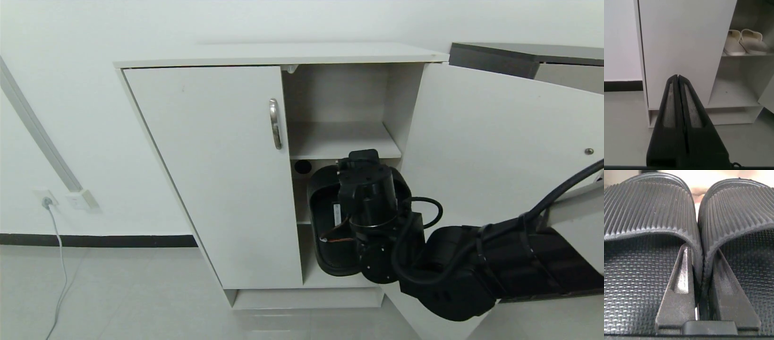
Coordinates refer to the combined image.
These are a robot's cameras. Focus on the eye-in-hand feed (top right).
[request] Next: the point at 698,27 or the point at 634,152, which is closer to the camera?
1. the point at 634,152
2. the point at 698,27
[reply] 2
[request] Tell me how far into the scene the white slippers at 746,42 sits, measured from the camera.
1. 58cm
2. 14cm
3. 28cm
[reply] 1
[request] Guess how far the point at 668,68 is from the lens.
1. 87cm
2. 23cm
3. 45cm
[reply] 3
